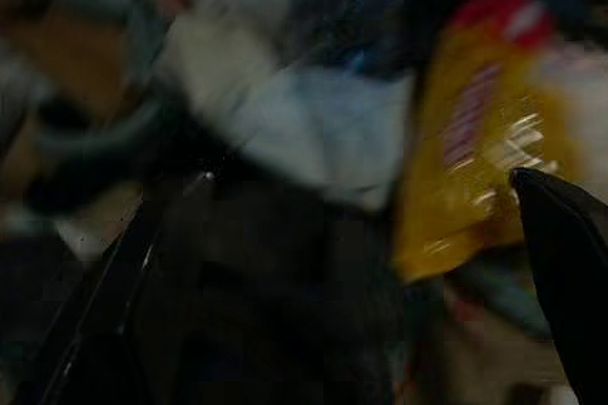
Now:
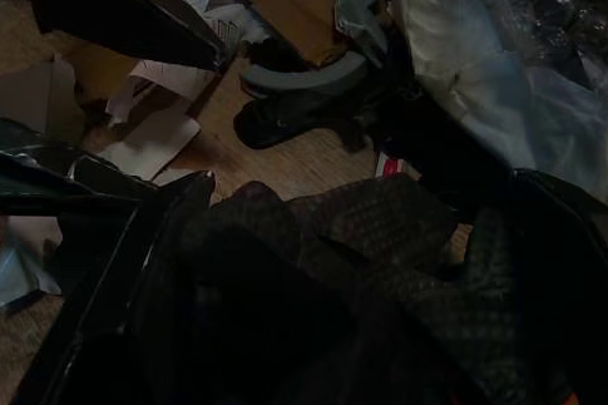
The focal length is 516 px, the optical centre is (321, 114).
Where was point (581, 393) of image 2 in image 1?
on the gripper
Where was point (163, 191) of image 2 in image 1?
on the gripper
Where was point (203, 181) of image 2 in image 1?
on the gripper
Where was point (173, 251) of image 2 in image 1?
on the gripper
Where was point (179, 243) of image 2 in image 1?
on the gripper
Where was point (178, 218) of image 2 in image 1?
on the gripper
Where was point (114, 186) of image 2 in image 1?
on the gripper
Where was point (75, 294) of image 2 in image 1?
on the gripper
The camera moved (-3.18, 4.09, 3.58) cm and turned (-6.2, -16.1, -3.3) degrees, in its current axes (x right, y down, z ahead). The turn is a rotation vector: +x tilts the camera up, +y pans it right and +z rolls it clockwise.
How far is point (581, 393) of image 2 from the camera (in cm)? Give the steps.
Same point in image 1: it moves with the camera, so can't triangulate
Estimated depth: about 7.5 cm
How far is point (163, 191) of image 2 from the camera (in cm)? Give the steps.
Same point in image 1: it moves with the camera, so can't triangulate
Estimated depth: about 9.1 cm
